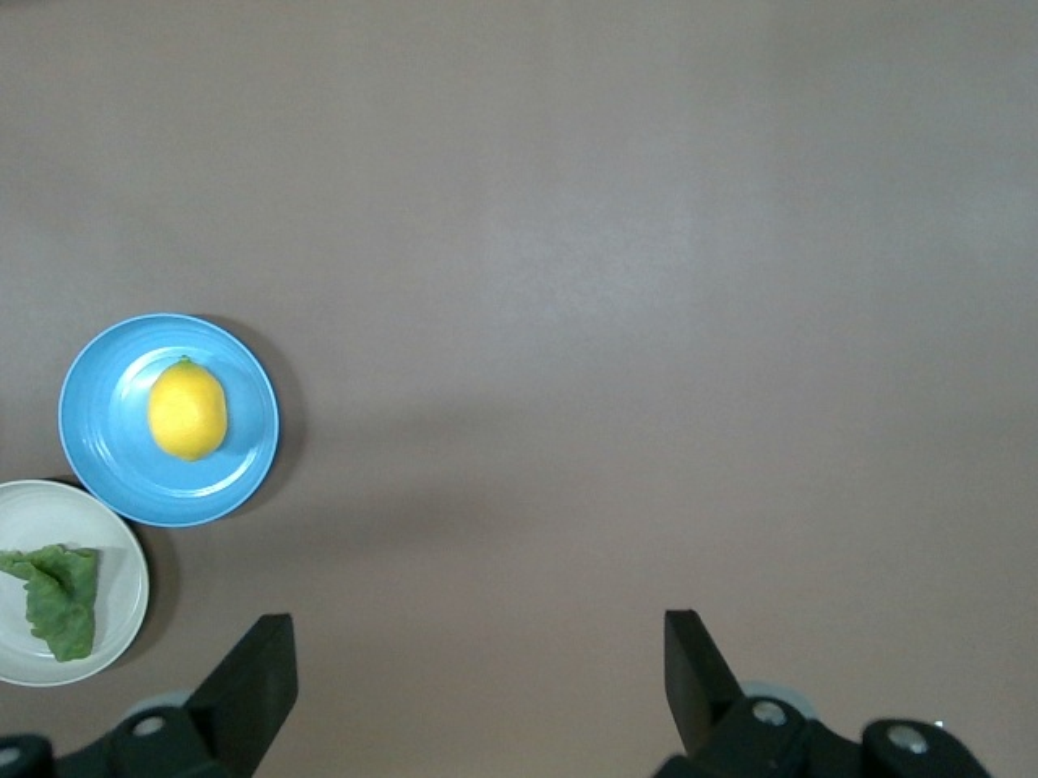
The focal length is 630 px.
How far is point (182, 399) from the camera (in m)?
0.534
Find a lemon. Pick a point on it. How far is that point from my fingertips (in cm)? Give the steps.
Where the fingertips would meet: pixel (481, 619), depth: about 16.4 cm
Lemon: pixel (185, 401), depth: about 53.4 cm
Forward = object depth - fingertip depth = 53.4 - 16.4 = 37.0 cm
Right of the fingertips: about -27.7 cm
Down from the fingertips: about -5.1 cm
Total distance = sqrt(forward^2 + right^2 + down^2) = sqrt(37.0^2 + (-27.7)^2 + (-5.1)^2) = 46.5 cm
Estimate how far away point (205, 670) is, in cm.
61.9
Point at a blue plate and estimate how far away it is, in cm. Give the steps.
Pixel: (146, 485)
Edge pixels: (59, 419), (278, 419)
Size in pixels = 278 - 59 = 219 px
Real size: about 19.8 cm
Distance from the camera = focal length * real size / size in pixels = 630 * 19.8 / 219 = 57.0 cm
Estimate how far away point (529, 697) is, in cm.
63.3
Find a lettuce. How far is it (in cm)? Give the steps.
Pixel: (59, 574)
Edge pixels: (49, 545), (49, 647)
Size in pixels = 647 - 545 = 102 px
Real size: about 9.7 cm
Distance from the camera = focal length * real size / size in pixels = 630 * 9.7 / 102 = 59.9 cm
